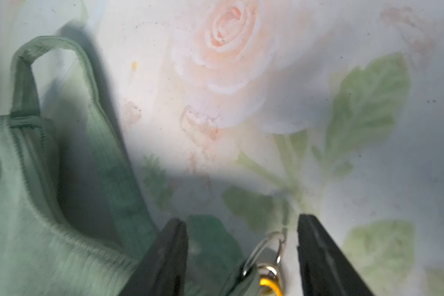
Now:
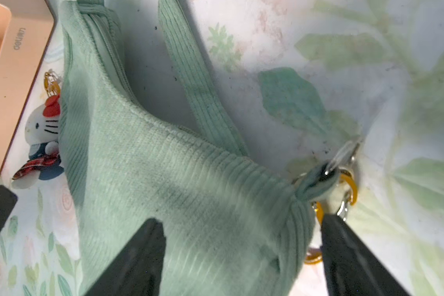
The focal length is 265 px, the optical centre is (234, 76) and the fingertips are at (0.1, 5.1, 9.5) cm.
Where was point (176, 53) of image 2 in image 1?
[107, 179]
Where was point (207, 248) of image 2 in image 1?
out of view
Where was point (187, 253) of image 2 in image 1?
out of view
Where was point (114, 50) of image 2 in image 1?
[43, 165]
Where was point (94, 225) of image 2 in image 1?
out of view
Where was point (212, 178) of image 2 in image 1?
out of view
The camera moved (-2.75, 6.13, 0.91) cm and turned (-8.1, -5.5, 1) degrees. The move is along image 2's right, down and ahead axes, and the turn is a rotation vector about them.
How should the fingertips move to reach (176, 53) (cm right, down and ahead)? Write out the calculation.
Same point in image 1: (107, 179)
Lens distortion: small, but non-square pixels can throw off triangulation
Depth ≈ 20.5 cm
Right of the camera ≈ -4.6 cm
Down from the camera ≈ -1.6 cm
Offset = (right, down, depth) - fingertips = (-4.6, -1.6, 20.5) - (0.1, 5.1, 9.5) = (-4.7, -6.7, 11.0) cm
Between the fingers? no
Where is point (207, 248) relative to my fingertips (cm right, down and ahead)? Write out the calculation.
Same point in image 1: out of view, so can't triangulate
Depth ≈ 13.6 cm
Right of the camera ≈ -1.4 cm
Down from the camera ≈ 8.3 cm
Offset = (right, down, depth) - fingertips = (-1.4, 8.3, 13.6) - (0.1, 5.1, 9.5) = (-1.5, 3.2, 4.1) cm
Between the fingers? no
